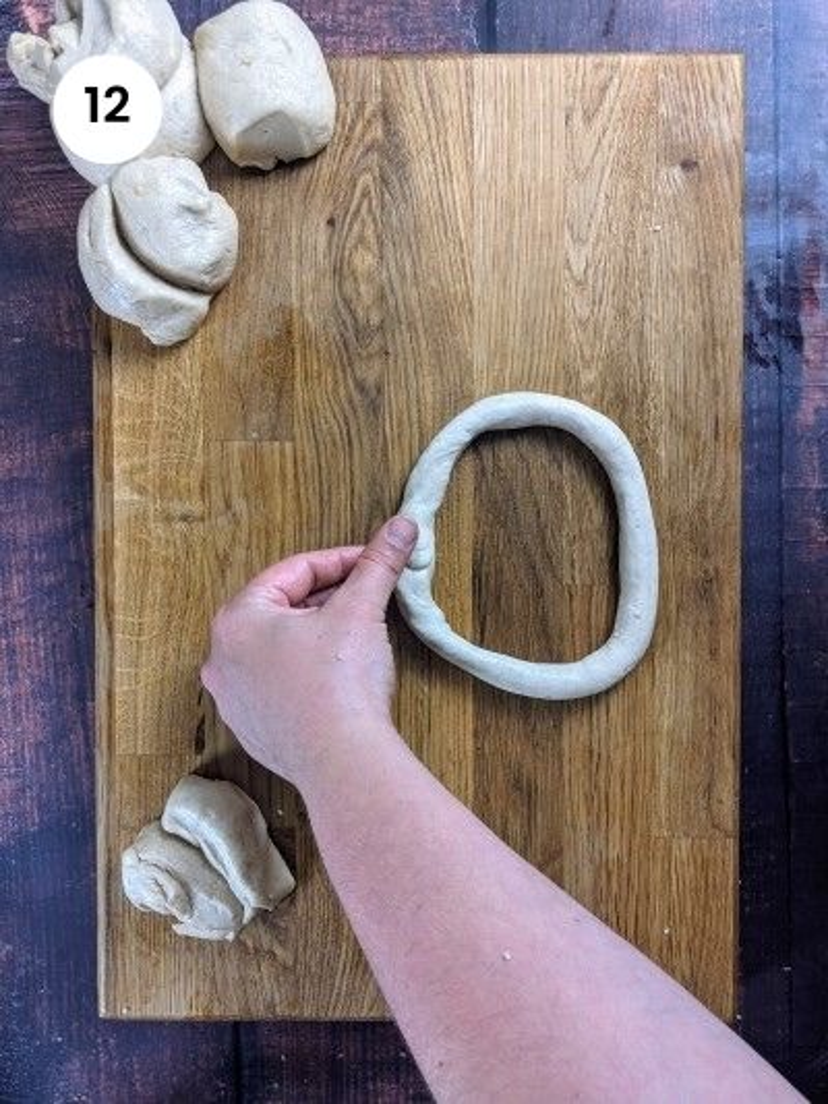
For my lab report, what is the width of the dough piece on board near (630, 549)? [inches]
5.3 inches
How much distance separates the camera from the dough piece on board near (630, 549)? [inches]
30.9 inches
